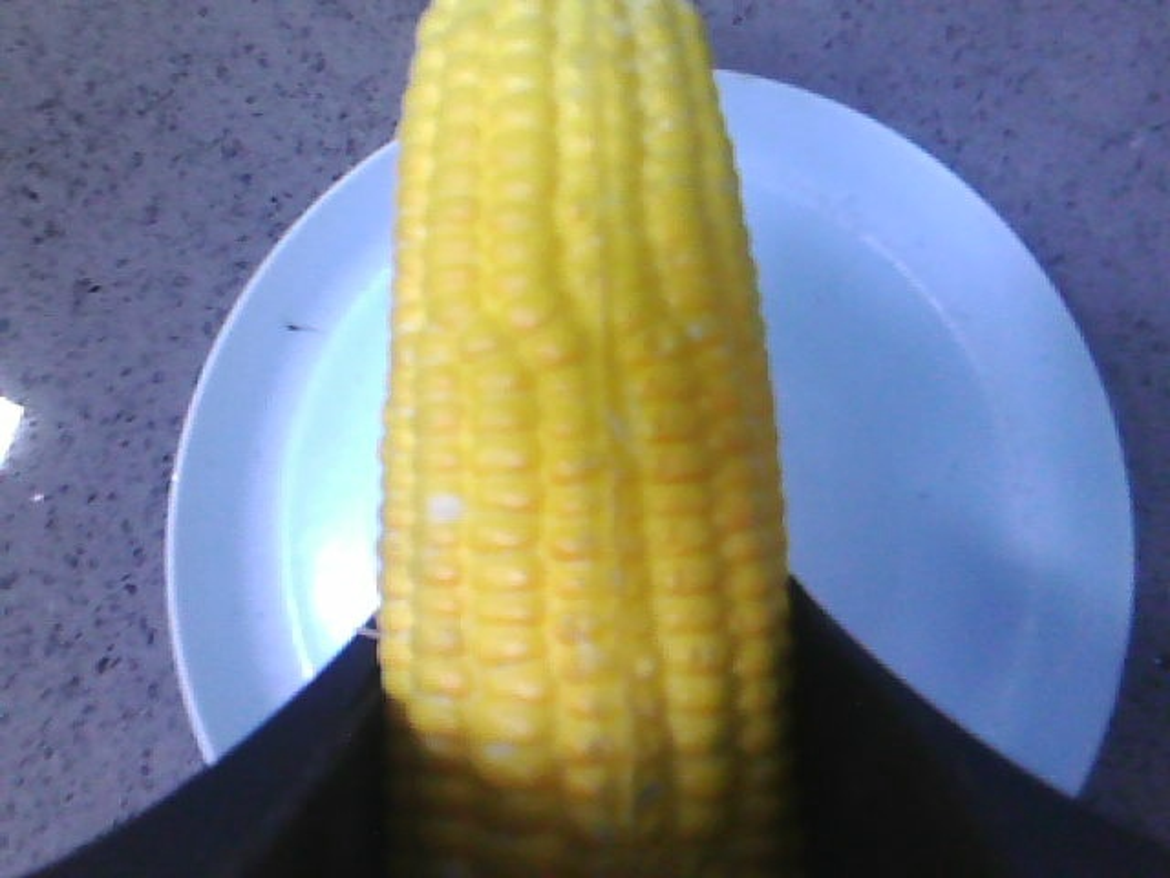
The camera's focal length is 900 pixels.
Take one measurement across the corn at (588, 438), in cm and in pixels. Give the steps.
True size ≈ 4.1 cm
Edge pixels: (386, 438), (777, 438)
Size in the image = 777 - 386 = 391 px
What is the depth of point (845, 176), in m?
0.18
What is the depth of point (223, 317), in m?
0.22
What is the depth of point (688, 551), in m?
0.08
